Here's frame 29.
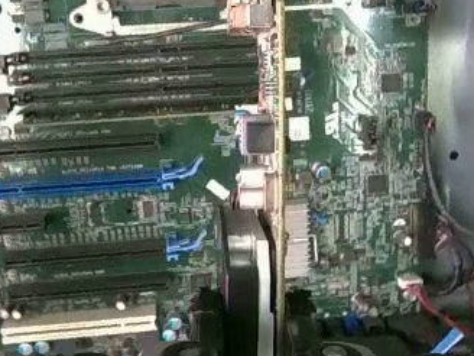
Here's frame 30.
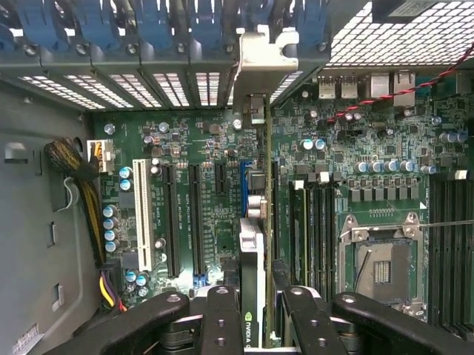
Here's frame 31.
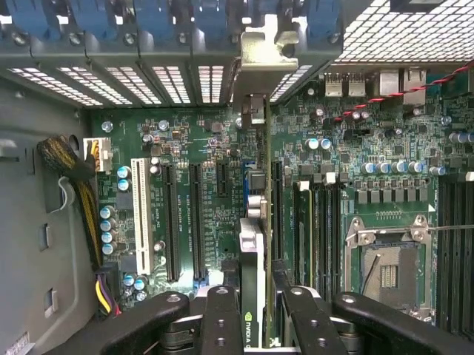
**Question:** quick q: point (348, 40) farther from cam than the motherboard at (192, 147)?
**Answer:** No.

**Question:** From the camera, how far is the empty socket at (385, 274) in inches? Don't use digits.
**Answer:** Ten inches.

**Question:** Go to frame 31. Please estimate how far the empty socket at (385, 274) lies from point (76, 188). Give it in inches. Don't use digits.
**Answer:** Ten inches.

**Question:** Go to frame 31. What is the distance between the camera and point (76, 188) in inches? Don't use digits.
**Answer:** Eight inches.

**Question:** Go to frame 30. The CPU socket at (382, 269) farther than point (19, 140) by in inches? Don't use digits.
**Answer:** Four inches.

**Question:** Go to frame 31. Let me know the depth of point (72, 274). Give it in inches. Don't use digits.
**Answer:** Eight inches.

